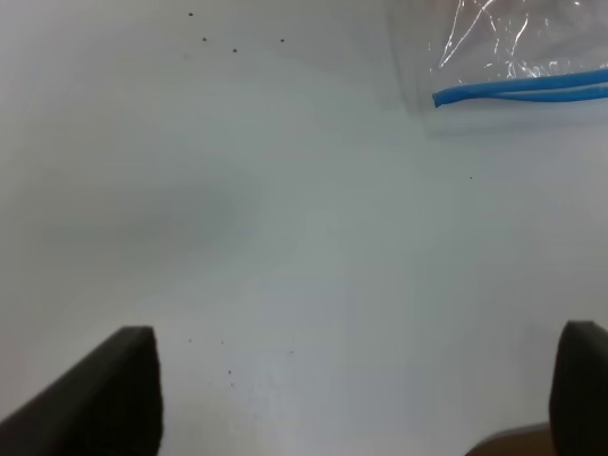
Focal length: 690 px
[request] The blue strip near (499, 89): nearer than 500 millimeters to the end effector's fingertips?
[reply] Yes.
